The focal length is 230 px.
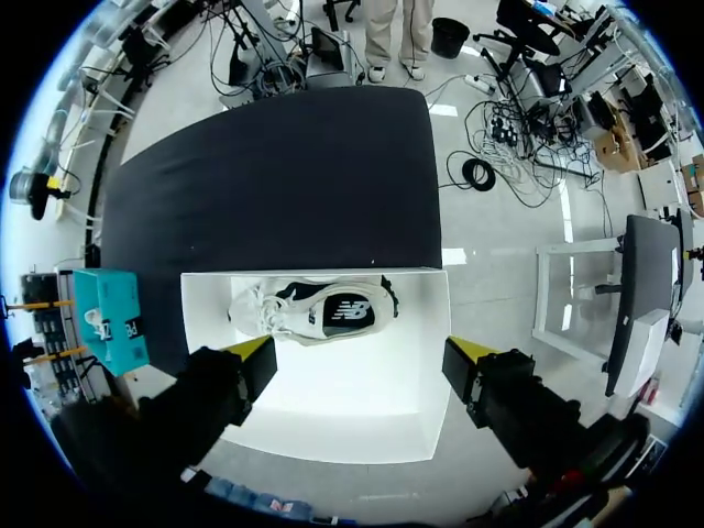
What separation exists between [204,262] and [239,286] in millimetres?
112

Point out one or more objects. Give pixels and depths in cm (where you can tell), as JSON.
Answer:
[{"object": "white box", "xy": [329, 429], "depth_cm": 34.5}, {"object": "teal box", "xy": [111, 319]}]

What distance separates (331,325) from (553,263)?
1456mm

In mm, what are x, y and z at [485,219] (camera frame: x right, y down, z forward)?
(689, -204, 1130)

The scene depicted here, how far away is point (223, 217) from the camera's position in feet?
1.374

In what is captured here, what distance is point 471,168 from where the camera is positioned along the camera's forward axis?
1136 mm

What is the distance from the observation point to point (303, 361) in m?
0.398

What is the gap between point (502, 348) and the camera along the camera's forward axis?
3.598ft

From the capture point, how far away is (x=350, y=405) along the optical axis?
1.278 feet

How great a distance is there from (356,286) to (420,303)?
0.135m

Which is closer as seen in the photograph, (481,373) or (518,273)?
(481,373)

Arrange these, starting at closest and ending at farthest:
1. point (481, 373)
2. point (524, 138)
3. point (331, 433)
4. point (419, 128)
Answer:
point (481, 373) < point (331, 433) < point (419, 128) < point (524, 138)

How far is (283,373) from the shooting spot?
40.0 centimetres

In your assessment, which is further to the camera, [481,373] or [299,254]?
[299,254]

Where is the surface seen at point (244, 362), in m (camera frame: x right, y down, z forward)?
(-0.049, 0.045, 0.081)

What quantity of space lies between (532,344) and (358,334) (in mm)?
1403

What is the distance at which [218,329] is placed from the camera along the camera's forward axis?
0.351 m

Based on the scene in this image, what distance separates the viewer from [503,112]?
1.099m
